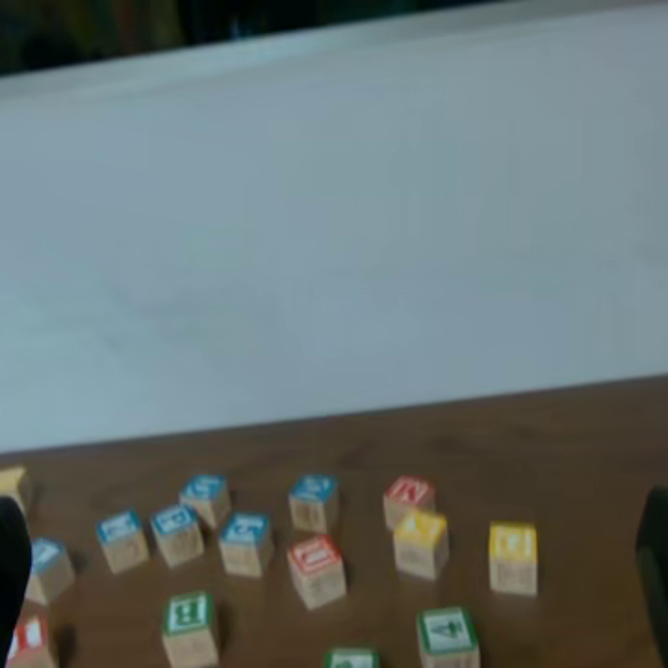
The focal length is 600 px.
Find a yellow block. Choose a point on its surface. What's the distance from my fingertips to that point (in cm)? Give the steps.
Where the fingertips would meet: pixel (318, 551), depth ≈ 9.5 cm
Yellow block: pixel (514, 537), depth ≈ 40.3 cm
Forward = object depth − fingertip depth = 40.3 − 9.5 = 30.8 cm
Right of the fingertips ≈ 13.1 cm
Down from the fingertips ≈ 10.4 cm
Distance = √(forward² + right² + down²) = √(30.8² + 13.1² + 10.4²) = 35.0 cm
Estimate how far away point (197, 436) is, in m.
0.651
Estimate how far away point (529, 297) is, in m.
0.616
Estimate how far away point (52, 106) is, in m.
0.546
